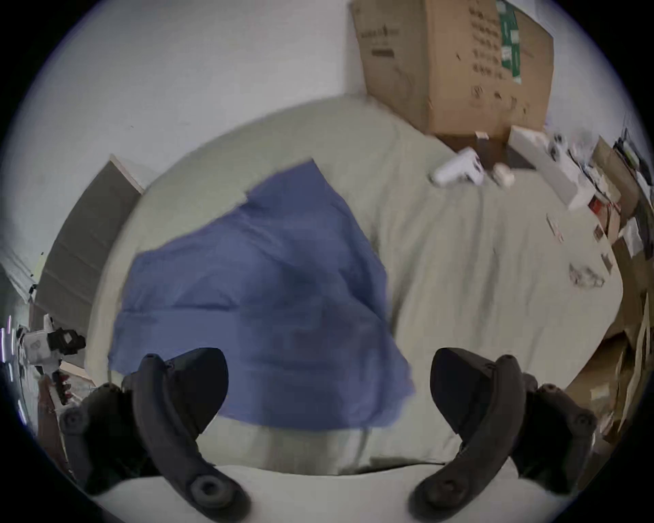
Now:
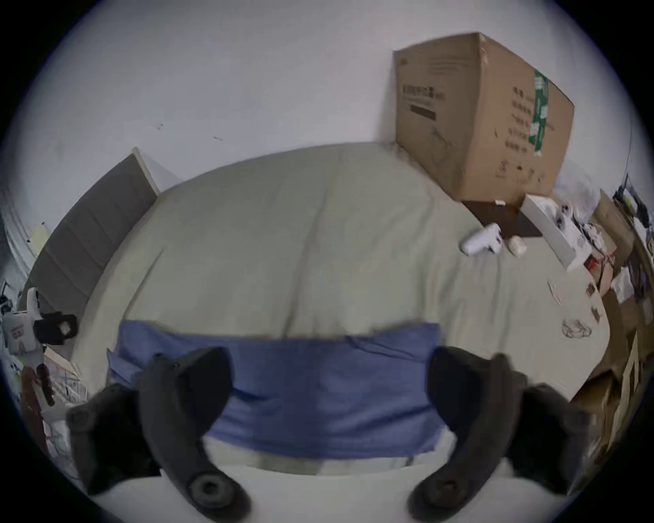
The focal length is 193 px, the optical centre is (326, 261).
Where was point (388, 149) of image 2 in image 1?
[355, 98]
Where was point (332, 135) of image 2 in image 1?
[298, 95]
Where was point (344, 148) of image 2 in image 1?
[310, 106]
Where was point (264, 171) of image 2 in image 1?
[230, 144]
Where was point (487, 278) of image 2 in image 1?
[465, 210]
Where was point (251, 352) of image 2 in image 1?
[205, 315]
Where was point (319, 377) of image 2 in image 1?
[259, 333]
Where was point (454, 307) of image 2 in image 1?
[420, 246]
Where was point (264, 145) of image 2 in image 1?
[231, 120]
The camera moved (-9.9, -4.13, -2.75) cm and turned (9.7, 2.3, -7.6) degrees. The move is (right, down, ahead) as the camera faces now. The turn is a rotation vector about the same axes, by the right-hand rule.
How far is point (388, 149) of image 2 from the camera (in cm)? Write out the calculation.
Same point in image 1: (355, 98)
Lens distortion: too large to triangulate
Depth by eye ≈ 76.1 cm
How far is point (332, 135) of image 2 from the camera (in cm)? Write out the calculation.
Same point in image 1: (298, 95)
Lens distortion: too large to triangulate
Depth by eye ≈ 84.9 cm
